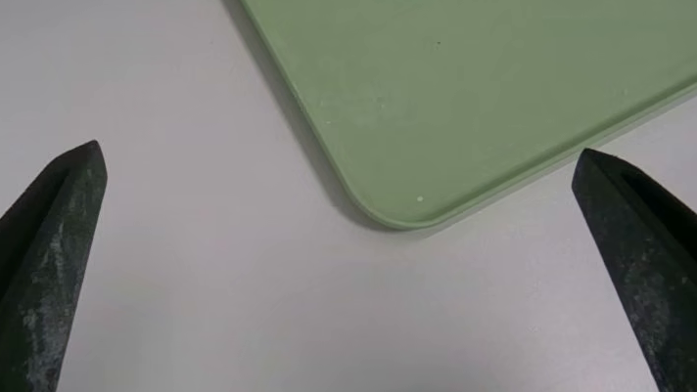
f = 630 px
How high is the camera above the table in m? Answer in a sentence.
The lens's height over the table is 0.298 metres.
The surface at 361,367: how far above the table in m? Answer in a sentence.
The surface at 361,367 is 0.000 metres above the table.
